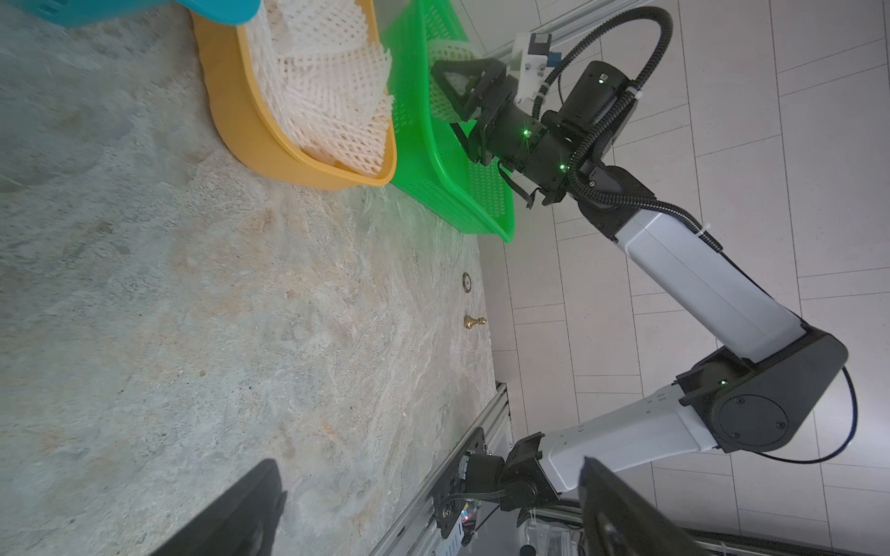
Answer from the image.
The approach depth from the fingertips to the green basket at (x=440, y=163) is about 0.30 m.
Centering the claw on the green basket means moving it 0.01 m to the right and 0.05 m up.
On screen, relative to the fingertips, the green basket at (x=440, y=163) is higher.
